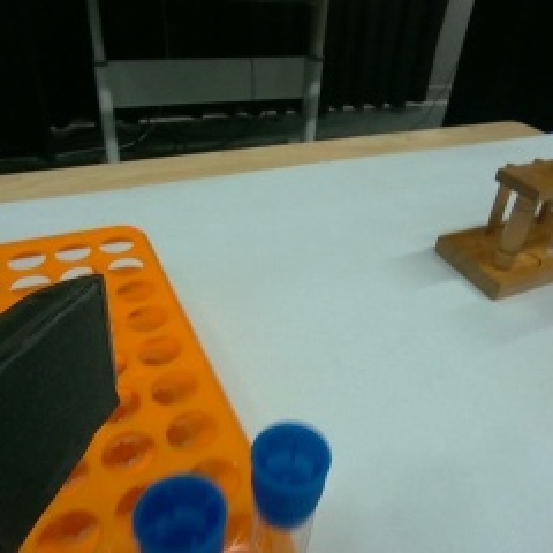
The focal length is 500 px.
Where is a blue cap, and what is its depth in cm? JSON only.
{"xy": [291, 450], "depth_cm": 10.6}
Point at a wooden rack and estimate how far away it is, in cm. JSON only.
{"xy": [498, 254], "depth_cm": 35.2}
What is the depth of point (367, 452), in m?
0.241
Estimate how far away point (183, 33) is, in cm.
192.4
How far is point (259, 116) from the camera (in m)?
2.410
